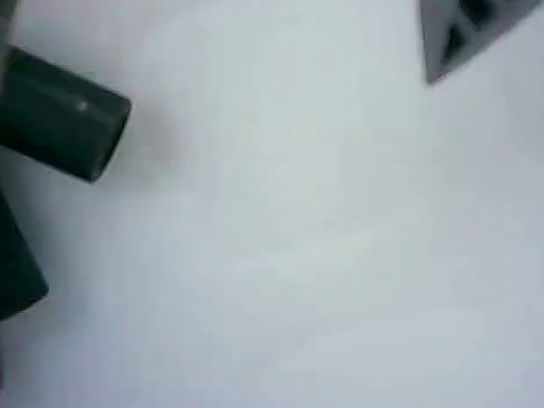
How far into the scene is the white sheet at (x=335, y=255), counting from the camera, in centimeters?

21.3 centimeters

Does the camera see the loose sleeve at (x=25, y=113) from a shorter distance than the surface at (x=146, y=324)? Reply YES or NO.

YES

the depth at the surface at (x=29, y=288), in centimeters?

17.2 centimeters

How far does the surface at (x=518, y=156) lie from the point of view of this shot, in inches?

8.6 inches

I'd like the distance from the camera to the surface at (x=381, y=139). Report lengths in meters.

0.215 meters

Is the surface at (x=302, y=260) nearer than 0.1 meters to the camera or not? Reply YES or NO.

NO

